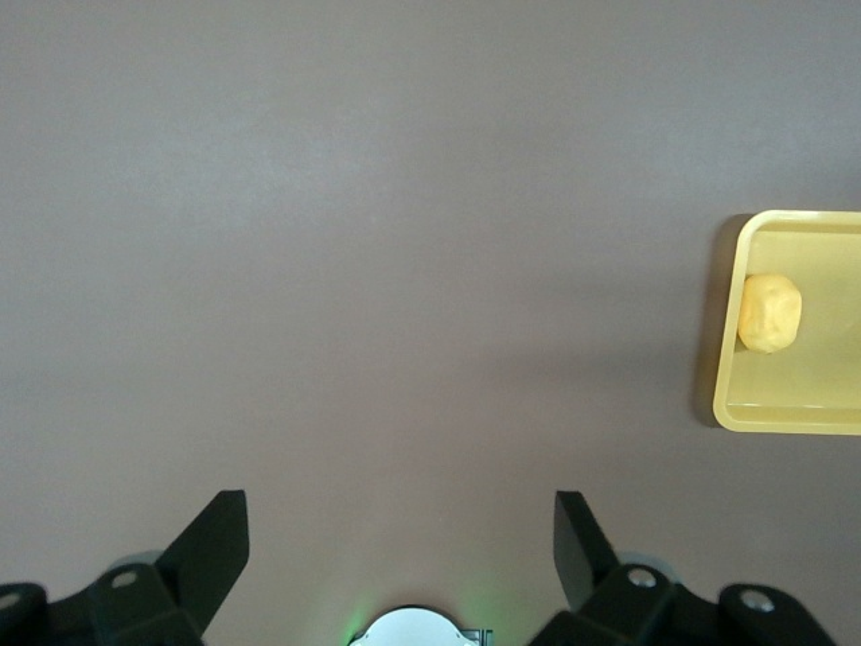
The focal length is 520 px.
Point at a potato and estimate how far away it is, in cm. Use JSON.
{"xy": [770, 311], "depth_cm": 57.3}
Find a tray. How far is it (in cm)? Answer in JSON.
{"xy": [807, 404], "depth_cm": 64.1}
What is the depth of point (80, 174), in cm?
60.8
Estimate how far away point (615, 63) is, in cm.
56.5
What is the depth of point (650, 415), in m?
0.649
